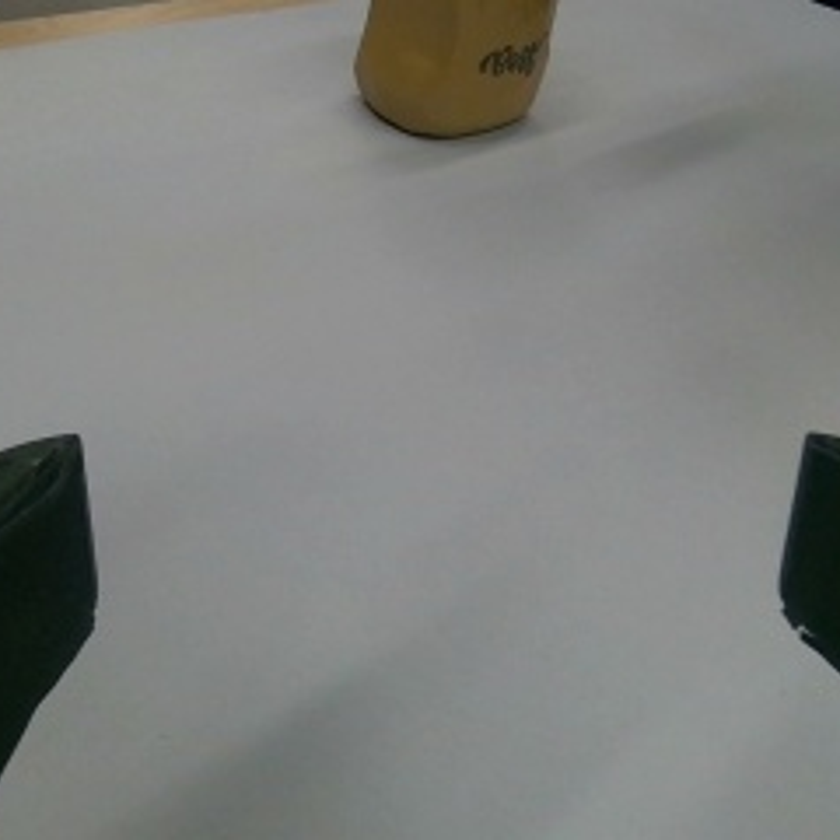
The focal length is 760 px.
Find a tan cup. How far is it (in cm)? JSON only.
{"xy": [453, 54], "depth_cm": 30.1}
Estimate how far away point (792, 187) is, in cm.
32.9
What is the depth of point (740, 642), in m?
0.16
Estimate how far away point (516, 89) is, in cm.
32.3
